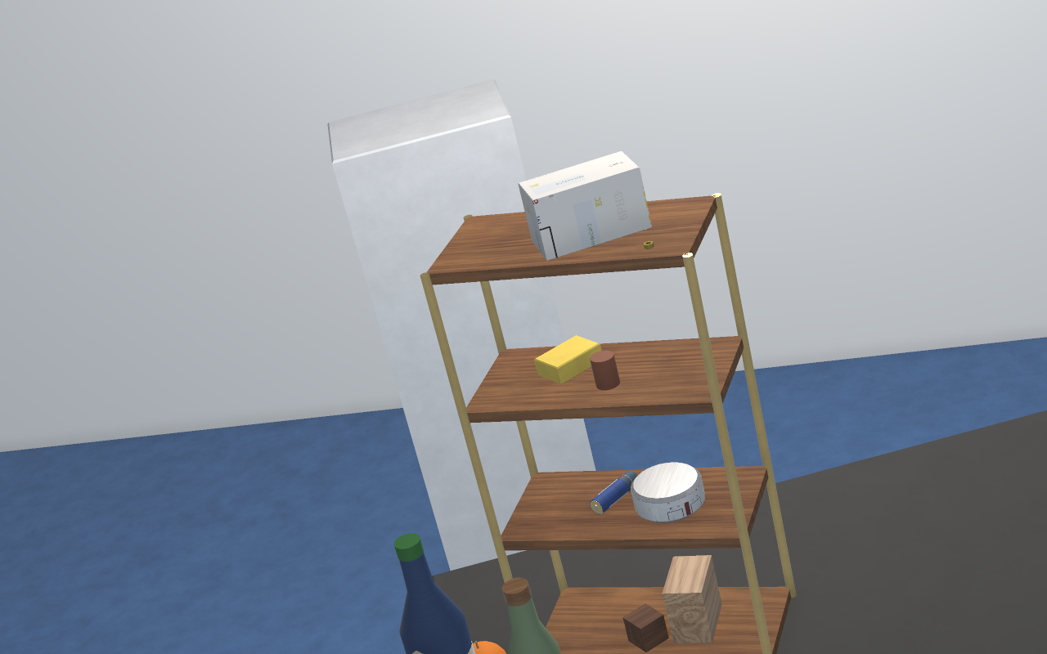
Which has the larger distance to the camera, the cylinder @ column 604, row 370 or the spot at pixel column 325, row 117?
spot at pixel column 325, row 117
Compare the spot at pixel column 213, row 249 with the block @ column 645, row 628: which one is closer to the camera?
block @ column 645, row 628
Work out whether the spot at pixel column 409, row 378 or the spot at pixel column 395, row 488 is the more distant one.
spot at pixel column 395, row 488
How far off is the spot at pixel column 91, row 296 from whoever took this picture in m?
4.69
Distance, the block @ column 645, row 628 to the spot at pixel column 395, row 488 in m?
2.24
